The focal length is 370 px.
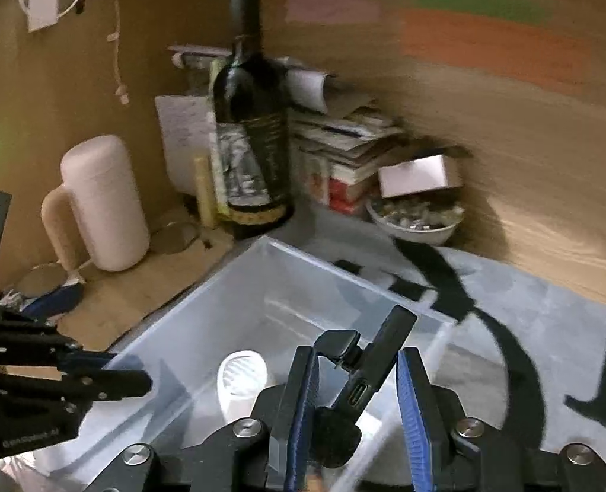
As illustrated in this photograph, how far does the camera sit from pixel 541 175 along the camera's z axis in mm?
337

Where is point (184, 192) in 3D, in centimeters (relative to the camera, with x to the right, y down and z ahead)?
(-17.6, -8.0, 52.0)

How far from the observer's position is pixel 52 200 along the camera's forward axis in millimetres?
326

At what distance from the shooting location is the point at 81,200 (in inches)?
13.80

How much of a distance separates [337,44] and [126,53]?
0.27 metres

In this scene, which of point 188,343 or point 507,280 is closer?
point 188,343

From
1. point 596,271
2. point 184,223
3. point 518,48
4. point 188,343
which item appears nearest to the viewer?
point 188,343

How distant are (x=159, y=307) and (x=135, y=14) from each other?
355 mm

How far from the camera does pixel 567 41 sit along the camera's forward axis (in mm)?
249

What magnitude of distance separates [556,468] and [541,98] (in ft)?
1.22

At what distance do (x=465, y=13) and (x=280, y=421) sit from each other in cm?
40.8

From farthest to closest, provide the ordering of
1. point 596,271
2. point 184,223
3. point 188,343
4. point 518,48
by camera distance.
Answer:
1. point 184,223
2. point 596,271
3. point 518,48
4. point 188,343

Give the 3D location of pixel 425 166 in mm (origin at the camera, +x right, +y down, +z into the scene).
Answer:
(124, -83, 359)

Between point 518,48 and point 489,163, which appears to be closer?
point 518,48

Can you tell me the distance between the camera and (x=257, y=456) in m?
0.07

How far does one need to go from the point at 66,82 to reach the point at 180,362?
340mm

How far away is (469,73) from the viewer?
13.37 inches

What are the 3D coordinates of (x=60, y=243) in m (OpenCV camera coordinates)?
(-0.275, -0.007, 0.348)

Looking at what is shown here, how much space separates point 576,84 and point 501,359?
0.28 m

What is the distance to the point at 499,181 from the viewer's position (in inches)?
14.80

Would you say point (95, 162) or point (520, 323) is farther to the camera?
point (95, 162)

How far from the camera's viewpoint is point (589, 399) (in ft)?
0.72

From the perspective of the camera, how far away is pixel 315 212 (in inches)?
16.36
